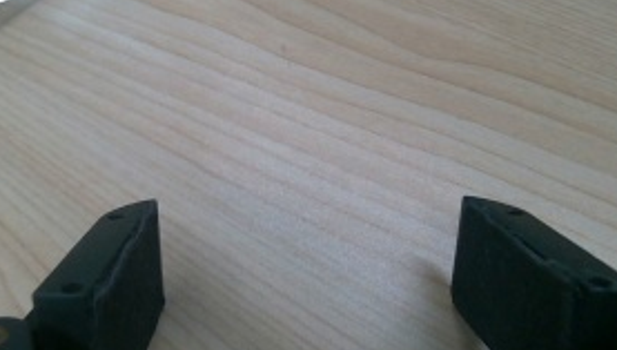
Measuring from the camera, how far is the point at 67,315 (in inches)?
2.24

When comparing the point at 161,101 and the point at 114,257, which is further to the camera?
the point at 161,101

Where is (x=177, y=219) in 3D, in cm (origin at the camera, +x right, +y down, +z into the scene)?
(-3.2, 1.1, 11.5)

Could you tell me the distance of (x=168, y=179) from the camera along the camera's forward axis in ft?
0.397

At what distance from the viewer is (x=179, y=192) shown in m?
0.119

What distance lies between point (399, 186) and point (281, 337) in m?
0.048

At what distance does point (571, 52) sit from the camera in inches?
6.06

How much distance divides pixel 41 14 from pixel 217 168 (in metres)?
0.086

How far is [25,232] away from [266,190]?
0.194 ft

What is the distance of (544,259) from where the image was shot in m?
0.069

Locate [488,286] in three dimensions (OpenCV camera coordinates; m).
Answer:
(0.029, 0.018, 0.081)

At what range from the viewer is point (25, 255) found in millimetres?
107

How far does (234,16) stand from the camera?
0.509 ft

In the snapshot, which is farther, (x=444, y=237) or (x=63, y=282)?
(x=444, y=237)

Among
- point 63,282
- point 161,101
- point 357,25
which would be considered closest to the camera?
point 63,282

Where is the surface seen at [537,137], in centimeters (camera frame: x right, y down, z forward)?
(6.1, -1.0, 13.5)

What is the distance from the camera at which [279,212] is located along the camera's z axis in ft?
0.386

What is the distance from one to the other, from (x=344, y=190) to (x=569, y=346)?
0.216ft

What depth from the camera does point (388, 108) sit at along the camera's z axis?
138 mm

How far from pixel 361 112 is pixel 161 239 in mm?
64

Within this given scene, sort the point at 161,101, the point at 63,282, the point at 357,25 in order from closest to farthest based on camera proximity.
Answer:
the point at 63,282 → the point at 161,101 → the point at 357,25

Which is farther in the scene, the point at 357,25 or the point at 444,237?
the point at 357,25

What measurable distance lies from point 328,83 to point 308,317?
6.9cm
